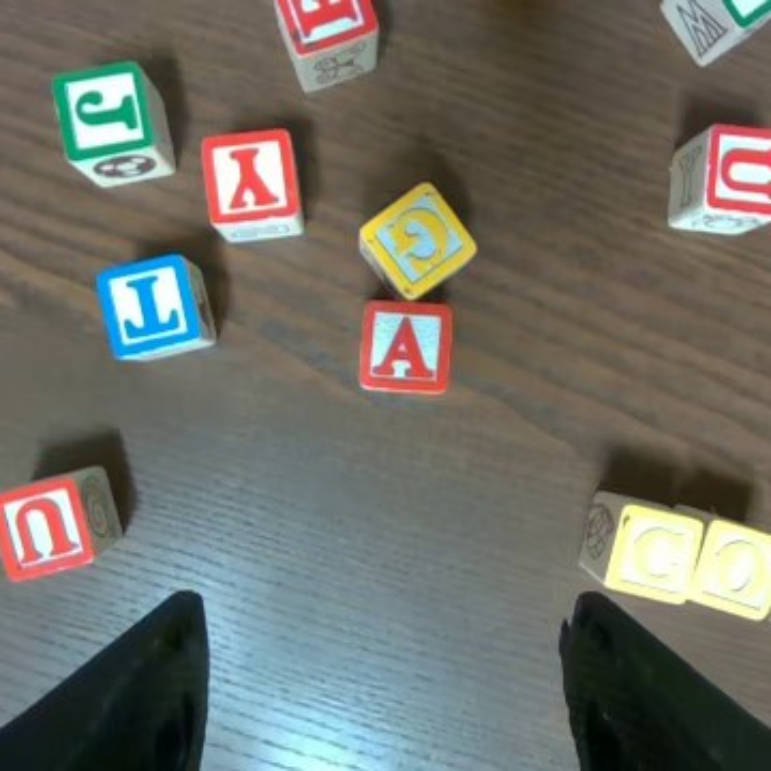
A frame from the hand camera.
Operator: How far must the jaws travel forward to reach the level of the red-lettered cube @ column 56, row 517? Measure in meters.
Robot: 0.12 m
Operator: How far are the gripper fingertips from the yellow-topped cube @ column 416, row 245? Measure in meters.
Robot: 0.16 m
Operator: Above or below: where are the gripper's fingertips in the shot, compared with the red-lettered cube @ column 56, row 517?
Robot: below
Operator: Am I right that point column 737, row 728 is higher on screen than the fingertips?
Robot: no
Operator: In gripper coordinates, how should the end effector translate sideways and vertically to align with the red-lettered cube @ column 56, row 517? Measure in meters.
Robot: 0.11 m left and 0.07 m down
